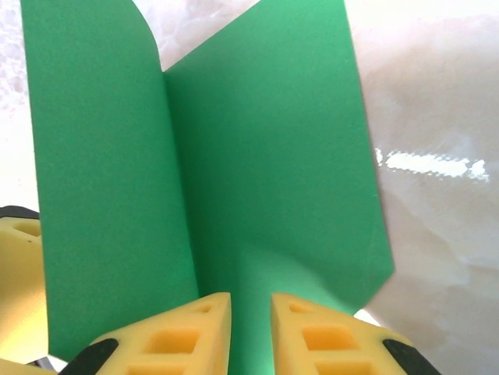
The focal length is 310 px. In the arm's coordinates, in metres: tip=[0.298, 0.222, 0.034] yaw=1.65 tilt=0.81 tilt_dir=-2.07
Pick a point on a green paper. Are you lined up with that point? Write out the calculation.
Green paper: at (284, 216)
Going straight down, the gripper lands at: (293, 286)
Gap right in the picture ~ -0.003 m
Gap up in the picture ~ 0.025 m
Picture right, in the arm's axes = (cos(yaw), sin(yaw)) = (cos(1.65), sin(1.65)) = (-0.079, 0.997)
Picture up, in the arm's axes = (-sin(yaw), cos(yaw)) = (-0.997, -0.079)
Move = gap right * picture right + gap up * picture up = -0.003 * (-0.079, 0.997) + 0.025 * (-0.997, -0.079) = (-0.025, -0.005) m
Target = tip + move = (0.298, 0.222) + (-0.025, -0.005) = (0.273, 0.217) m
Length of the move = sqrt((-0.025)**2 + (-0.005)**2) = 0.025 m
Lined up (within 0.02 m)? 0.025 >= 0.02, so no
